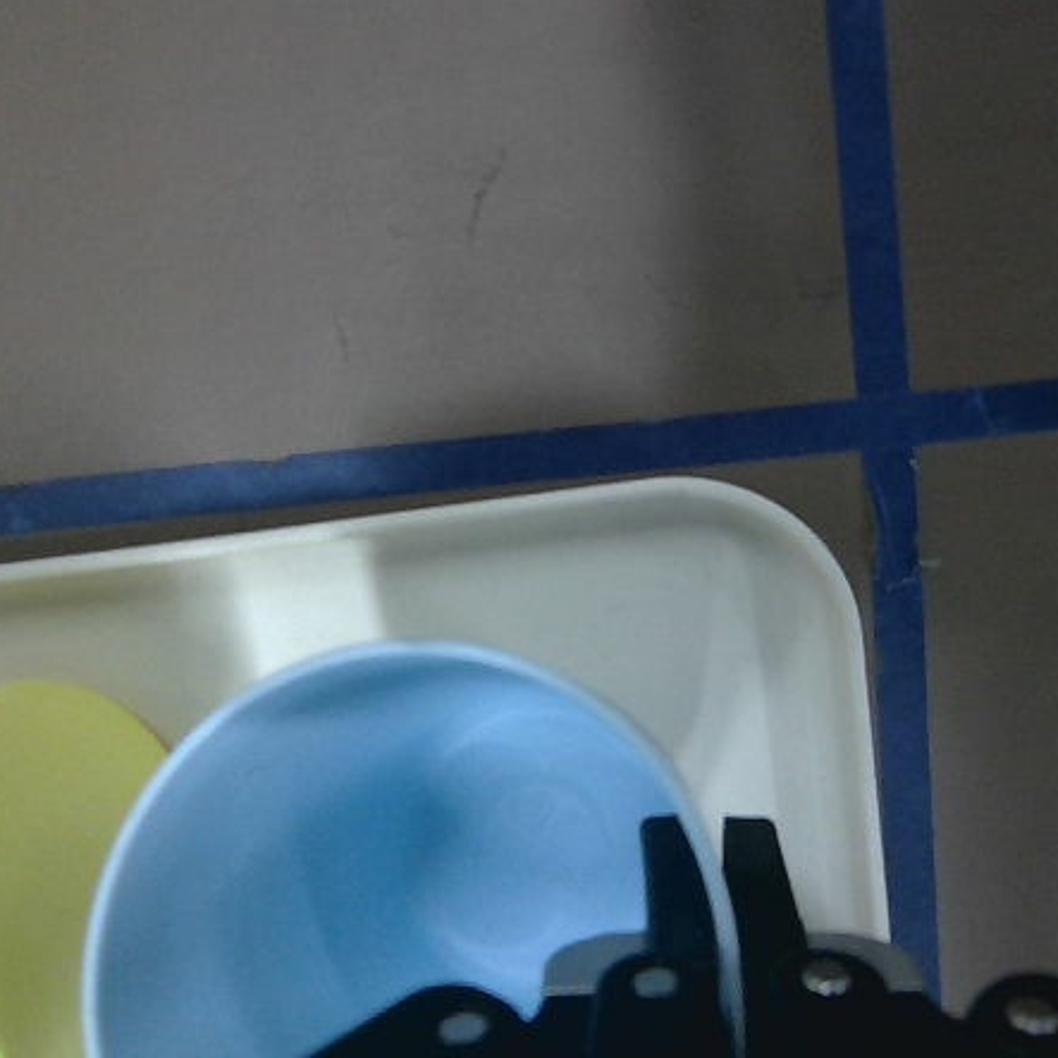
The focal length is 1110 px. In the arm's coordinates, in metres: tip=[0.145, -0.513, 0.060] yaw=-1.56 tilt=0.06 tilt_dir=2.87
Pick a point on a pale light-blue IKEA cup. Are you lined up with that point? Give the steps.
Pale light-blue IKEA cup: at (402, 841)
Spot straight below the gripper: (692, 719)
Gap right in the picture ≈ -0.053 m
Gap up in the picture ≈ -0.011 m
Picture right, in the arm's axes = (cos(yaw), sin(yaw)) = (cos(-1.56), sin(-1.56)) = (0.011, -1.000)
Picture up, in the arm's axes = (-sin(yaw), cos(yaw)) = (1.000, 0.011)
Move = gap right × picture right + gap up × picture up = -0.053 × (0.011, -1.000) + (-0.011) × (1.000, 0.011) = (-0.012, 0.053) m
New position = tip + move = (0.145, -0.513) + (-0.012, 0.053) = (0.133, -0.460) m
Length of the move = √((-0.012)² + 0.053²) = 0.054 m
Lined up (within 0.02 m)? 0.054 ≥ 0.02, so no
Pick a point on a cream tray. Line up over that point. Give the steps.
Cream tray: at (569, 569)
Spot straight below the gripper: (692, 719)
Gap right in the picture ≈ -0.024 m
Gap up in the picture ≈ 0.031 m
Picture right, in the arm's axes = (cos(yaw), sin(yaw)) = (cos(-1.56), sin(-1.56)) = (0.011, -1.000)
Picture up, in the arm's axes = (-sin(yaw), cos(yaw)) = (1.000, 0.011)
Move = gap right × picture right + gap up × picture up = -0.024 × (0.011, -1.000) + 0.031 × (1.000, 0.011) = (0.031, 0.024) m
New position = tip + move = (0.145, -0.513) + (0.031, 0.024) = (0.176, -0.489) m
Length of the move = √(0.031² + 0.024²) = 0.039 m
Lined up to begin with (within 0.02 m)? 0.039 ≥ 0.02, so no
